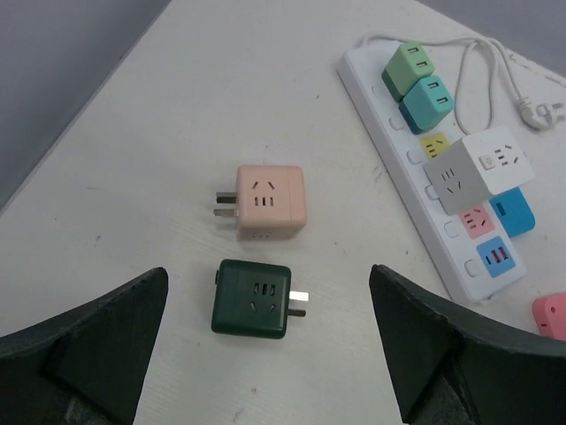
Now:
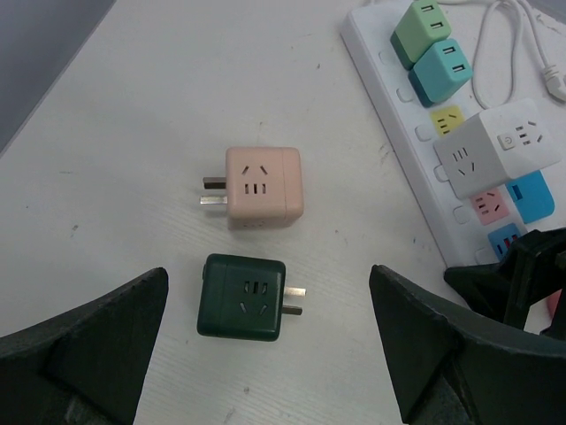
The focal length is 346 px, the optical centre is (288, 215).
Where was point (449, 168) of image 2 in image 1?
[439, 187]
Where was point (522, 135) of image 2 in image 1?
[500, 157]
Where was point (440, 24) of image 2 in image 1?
[425, 63]
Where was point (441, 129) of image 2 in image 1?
[430, 153]
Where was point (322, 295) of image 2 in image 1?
[323, 302]
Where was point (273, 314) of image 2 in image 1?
[280, 314]
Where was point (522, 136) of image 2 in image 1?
[500, 158]
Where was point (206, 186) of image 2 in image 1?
[218, 200]
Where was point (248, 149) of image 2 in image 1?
[258, 167]
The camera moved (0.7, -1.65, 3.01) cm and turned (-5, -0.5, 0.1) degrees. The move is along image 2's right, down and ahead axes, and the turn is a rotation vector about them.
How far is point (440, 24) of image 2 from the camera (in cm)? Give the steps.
Match in image 1: (425, 63)
Lens distortion: small
With the camera's turn undone = (425, 63) rotated by (5, 0.5, -0.1) degrees = (434, 25)
Parallax in x = 434 − 440 = -6 px, too small to triangulate
Depth ≈ 29.4 cm
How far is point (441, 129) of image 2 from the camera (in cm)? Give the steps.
Match in image 1: (430, 153)
Lens distortion: small
With the camera's turn undone = (430, 153) rotated by (5, 0.5, -0.1) degrees = (436, 121)
Parallax in y = 121 − 129 = -8 px, too small to triangulate
Depth ≈ 32.5 cm
